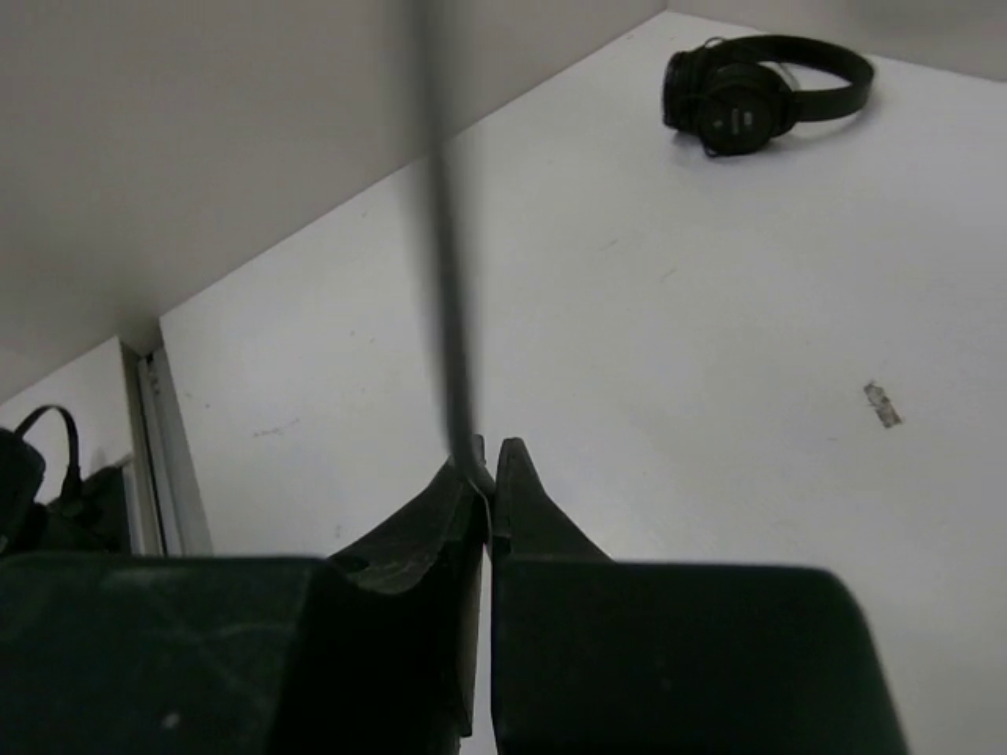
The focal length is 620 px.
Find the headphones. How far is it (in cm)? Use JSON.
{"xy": [729, 101], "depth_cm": 49.8}
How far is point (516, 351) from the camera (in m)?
0.460
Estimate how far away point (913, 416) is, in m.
0.336
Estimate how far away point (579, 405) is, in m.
0.410
